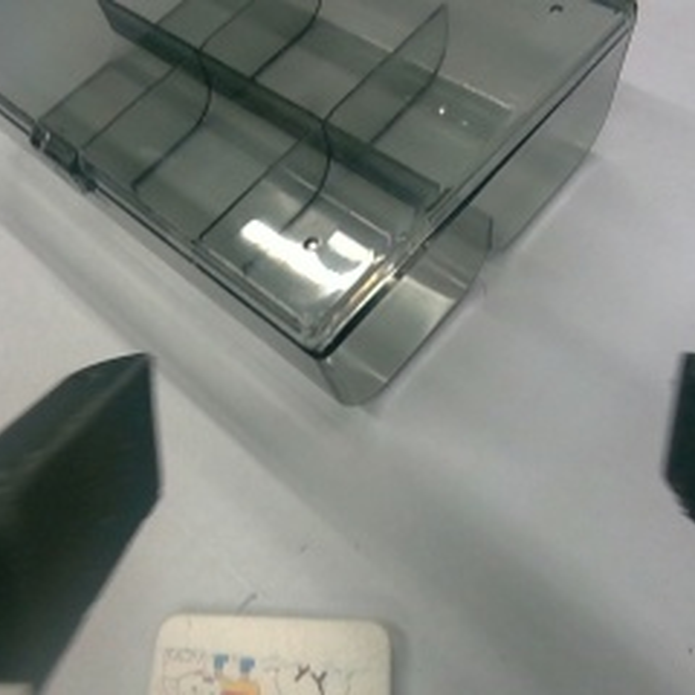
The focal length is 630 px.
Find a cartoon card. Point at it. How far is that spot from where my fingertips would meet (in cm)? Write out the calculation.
Where the fingertips would meet: pixel (407, 382), depth ≈ 11.2 cm
Cartoon card: pixel (224, 655), depth ≈ 15.1 cm
Forward = object depth - fingertip depth = 15.1 - 11.2 = 3.9 cm
Right of the fingertips ≈ -4.1 cm
Down from the fingertips ≈ 6.8 cm
Total distance = √(forward² + right² + down²) = √(3.9² + (-4.1)² + 6.8²) = 8.8 cm
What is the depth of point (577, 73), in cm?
15.5
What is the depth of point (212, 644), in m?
0.153
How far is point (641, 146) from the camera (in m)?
0.198
